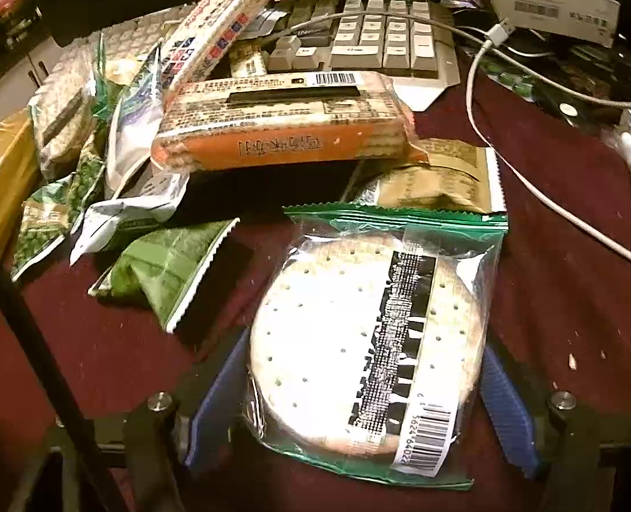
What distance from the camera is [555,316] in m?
0.112

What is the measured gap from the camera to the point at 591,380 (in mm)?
95

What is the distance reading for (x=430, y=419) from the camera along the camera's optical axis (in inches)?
3.39

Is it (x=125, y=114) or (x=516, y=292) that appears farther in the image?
(x=125, y=114)

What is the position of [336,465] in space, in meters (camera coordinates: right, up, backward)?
(0.004, -0.062, -0.092)

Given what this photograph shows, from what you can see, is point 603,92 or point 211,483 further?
point 603,92

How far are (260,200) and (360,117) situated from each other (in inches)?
2.48

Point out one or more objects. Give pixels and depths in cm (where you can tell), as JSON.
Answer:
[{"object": "black cable", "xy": [8, 308]}, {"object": "keyboard", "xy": [377, 31], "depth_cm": 21.8}, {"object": "dark red tablecloth", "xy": [567, 262], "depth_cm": 12.3}, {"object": "orange biscuit pack", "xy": [284, 123], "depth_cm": 12.9}, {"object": "small white box", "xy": [555, 3], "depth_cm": 16.5}]

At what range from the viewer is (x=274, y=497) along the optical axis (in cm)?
9.6

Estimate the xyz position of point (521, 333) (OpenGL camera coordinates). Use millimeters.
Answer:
(74, -30, -112)

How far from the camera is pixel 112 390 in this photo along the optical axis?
121 millimetres

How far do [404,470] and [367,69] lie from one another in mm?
224

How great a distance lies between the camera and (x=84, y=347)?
13.4cm

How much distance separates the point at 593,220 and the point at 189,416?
18.0 cm

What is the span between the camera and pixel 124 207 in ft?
0.458

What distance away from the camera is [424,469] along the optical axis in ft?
0.278

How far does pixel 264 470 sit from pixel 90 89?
238 millimetres
